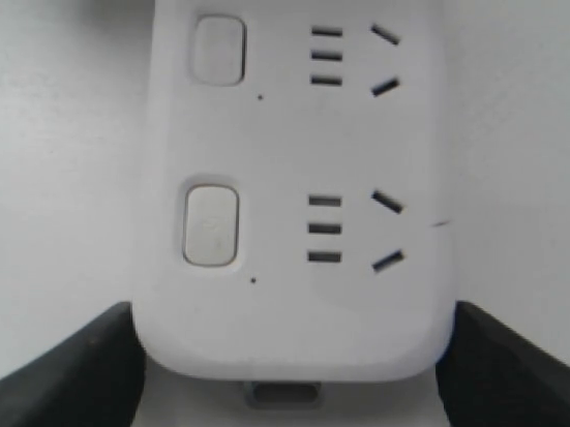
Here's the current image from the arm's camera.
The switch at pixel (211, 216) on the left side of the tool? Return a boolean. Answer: True
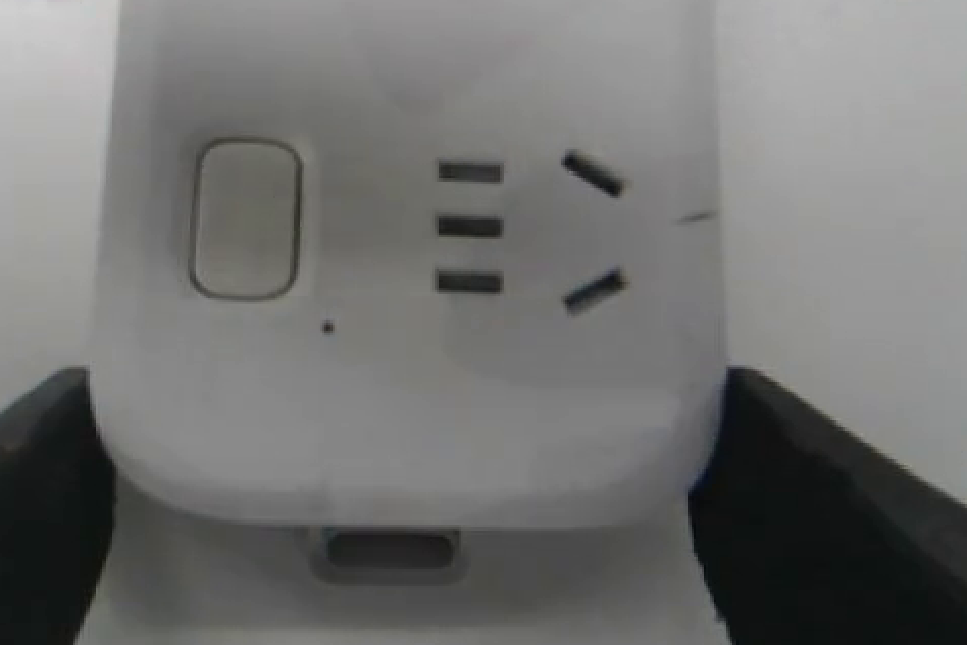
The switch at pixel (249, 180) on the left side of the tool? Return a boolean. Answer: True
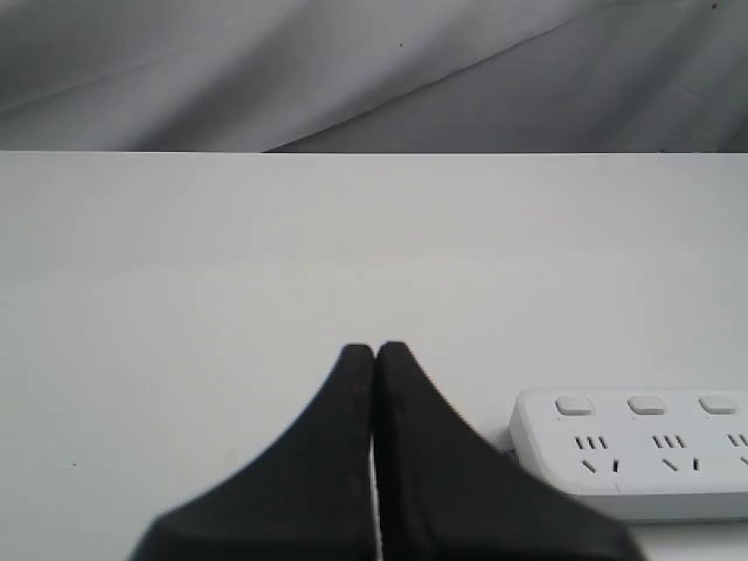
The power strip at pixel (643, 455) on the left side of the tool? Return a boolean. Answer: False
